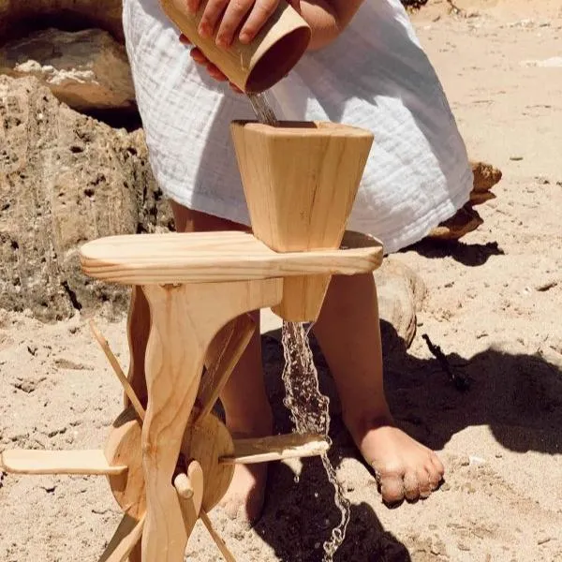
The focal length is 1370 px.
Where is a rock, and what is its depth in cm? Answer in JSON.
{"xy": [398, 303], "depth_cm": 203.9}
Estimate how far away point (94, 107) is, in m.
2.24
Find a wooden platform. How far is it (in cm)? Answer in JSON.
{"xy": [215, 259], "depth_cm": 117.2}
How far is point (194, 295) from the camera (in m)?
1.19
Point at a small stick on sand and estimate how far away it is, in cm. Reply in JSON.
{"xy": [446, 366], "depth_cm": 186.2}
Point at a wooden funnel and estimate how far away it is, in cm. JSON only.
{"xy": [301, 194], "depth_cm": 117.5}
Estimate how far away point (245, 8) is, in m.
1.18
